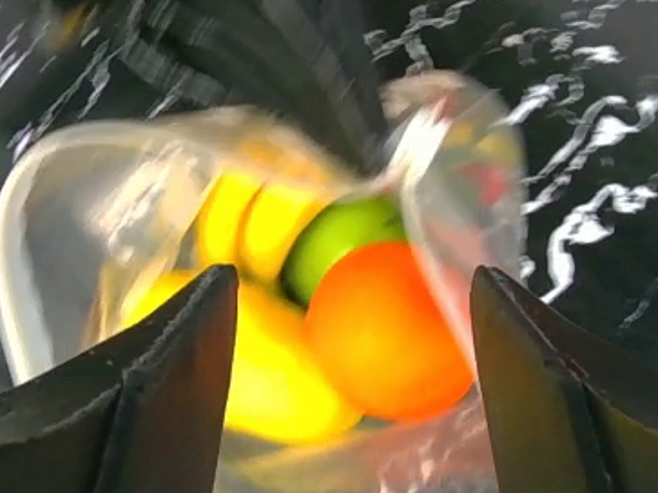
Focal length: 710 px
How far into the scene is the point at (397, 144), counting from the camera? 20.1 cm
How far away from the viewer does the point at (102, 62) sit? 42.8 cm
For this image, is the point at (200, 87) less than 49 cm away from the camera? yes
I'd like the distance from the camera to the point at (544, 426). 9.1 cm
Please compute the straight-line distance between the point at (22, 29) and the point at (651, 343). 42.1 cm
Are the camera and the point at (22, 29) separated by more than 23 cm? yes
